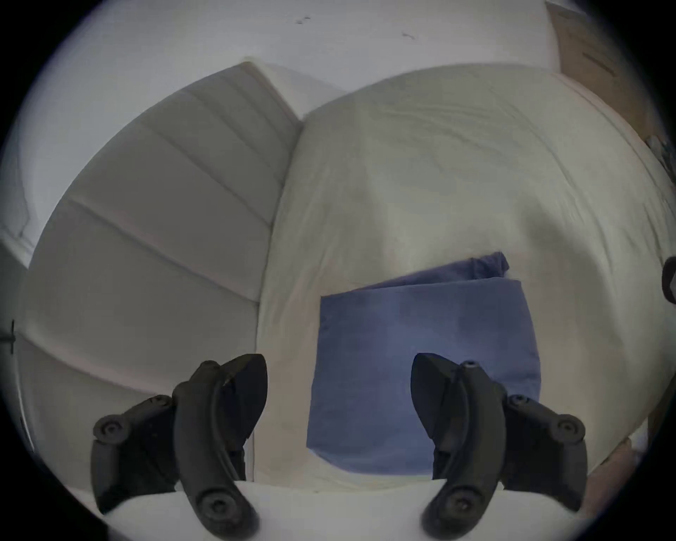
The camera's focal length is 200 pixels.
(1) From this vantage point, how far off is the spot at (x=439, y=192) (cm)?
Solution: approx. 24.4 centimetres
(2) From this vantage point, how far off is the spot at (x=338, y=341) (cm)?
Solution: approx. 22.6 centimetres
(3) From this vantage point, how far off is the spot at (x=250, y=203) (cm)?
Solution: approx. 34.0 centimetres
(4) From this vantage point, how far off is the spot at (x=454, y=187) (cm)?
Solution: approx. 23.6 centimetres
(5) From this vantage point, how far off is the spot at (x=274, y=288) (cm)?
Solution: approx. 31.7 centimetres
